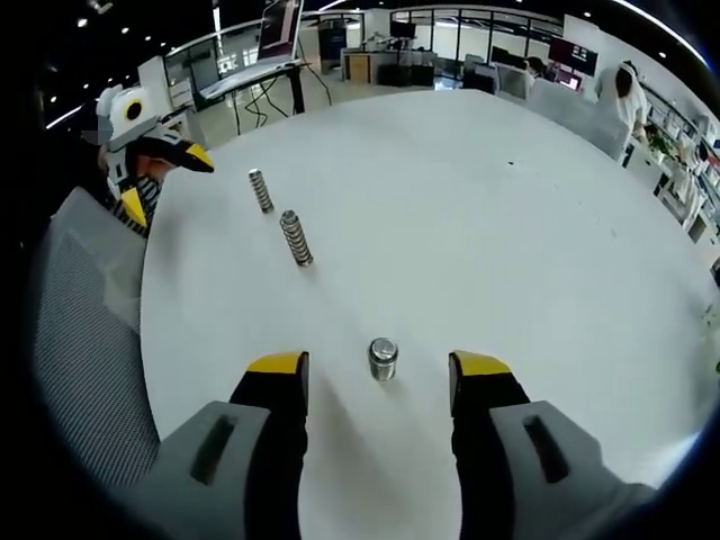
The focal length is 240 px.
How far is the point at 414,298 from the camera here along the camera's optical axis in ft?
0.64

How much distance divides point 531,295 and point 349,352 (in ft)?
0.58

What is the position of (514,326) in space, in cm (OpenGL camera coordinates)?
(12.5, -5.9, -16.9)

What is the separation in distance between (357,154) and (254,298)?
0.965ft

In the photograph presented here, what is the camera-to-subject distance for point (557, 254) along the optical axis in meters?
0.22

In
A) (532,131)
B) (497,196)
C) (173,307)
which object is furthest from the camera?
(532,131)

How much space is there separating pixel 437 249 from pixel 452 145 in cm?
29.6

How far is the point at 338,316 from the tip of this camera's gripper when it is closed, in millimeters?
67

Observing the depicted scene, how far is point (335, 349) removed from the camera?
0.17 m

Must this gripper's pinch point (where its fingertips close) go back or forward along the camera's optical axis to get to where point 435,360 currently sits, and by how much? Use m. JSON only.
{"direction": "forward", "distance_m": 0.031}

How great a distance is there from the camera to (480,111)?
585 millimetres

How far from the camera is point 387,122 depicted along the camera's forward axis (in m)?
0.49

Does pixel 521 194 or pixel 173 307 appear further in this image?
pixel 521 194

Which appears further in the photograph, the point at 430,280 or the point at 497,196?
the point at 497,196

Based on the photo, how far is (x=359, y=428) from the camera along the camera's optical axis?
0.416ft

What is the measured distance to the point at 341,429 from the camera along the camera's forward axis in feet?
0.41

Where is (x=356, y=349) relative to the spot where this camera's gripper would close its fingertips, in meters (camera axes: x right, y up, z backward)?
(-0.013, -0.006, -0.041)

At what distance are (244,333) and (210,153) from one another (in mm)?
521

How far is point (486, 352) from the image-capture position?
0.16m

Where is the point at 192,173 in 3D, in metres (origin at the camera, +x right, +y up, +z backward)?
(-0.392, 0.188, -0.401)

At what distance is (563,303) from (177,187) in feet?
2.18

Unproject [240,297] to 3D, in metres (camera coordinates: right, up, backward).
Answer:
(-0.119, -0.037, -0.197)

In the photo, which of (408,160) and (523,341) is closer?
(523,341)

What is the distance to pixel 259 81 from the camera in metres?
0.46

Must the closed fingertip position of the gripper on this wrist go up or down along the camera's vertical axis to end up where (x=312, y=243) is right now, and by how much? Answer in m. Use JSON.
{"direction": "up", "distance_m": 0.077}

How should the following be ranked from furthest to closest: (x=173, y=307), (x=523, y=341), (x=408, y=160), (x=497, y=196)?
(x=408, y=160)
(x=497, y=196)
(x=173, y=307)
(x=523, y=341)

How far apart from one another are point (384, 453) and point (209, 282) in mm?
224
